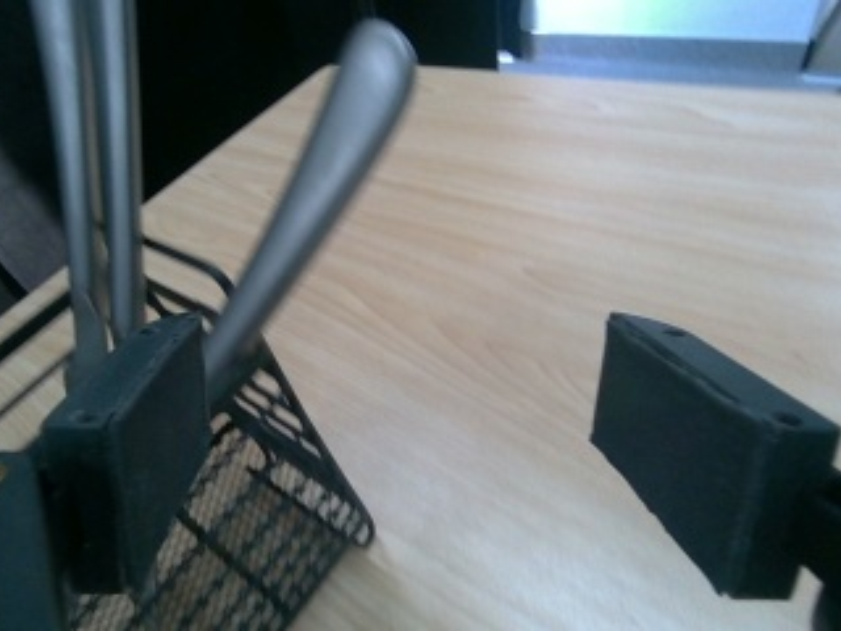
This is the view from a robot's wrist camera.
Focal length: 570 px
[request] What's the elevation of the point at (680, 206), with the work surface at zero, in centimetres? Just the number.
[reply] 0
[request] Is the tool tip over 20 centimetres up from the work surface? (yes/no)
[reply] No
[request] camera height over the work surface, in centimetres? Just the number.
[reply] 22
